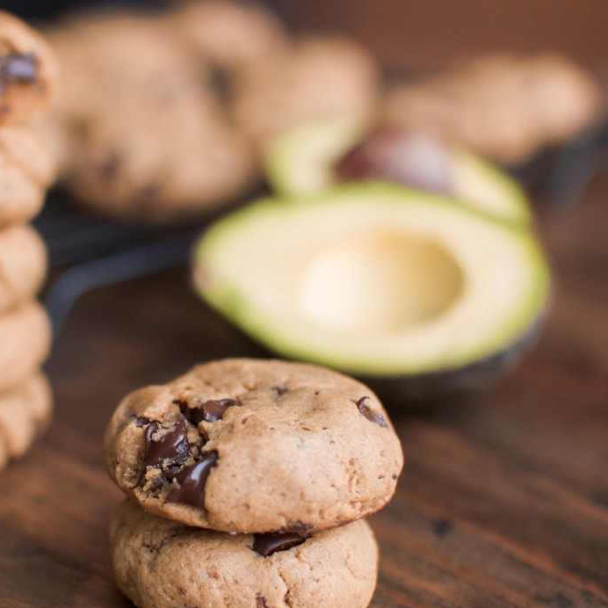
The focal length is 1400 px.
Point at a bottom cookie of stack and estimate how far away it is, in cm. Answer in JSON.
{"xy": [242, 575], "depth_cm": 30.8}
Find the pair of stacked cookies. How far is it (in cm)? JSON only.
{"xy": [250, 496], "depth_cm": 30.0}
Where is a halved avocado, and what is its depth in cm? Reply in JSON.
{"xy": [380, 284], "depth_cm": 43.6}
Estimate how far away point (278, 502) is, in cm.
30.0
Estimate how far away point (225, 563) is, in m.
0.309
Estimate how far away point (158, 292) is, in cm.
50.1
